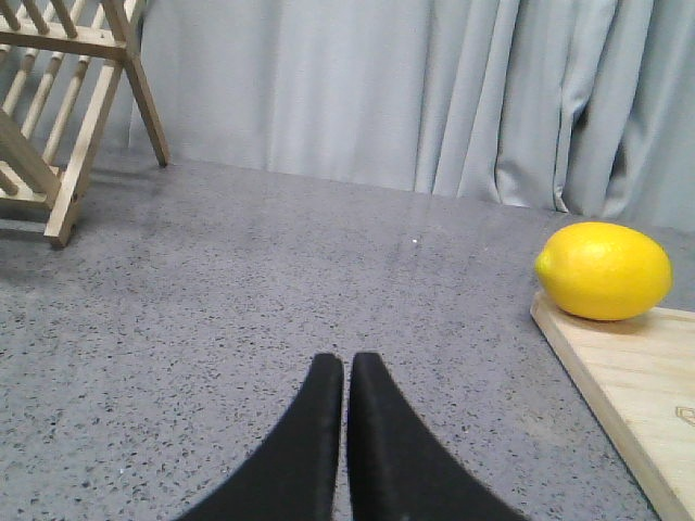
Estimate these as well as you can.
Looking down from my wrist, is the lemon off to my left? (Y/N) N.
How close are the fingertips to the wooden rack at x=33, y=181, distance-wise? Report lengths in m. Roughly 0.342 m.
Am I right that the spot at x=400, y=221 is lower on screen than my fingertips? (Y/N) N.
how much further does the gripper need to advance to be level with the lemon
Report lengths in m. Roughly 0.204 m.
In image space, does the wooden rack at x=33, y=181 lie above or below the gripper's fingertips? Above.
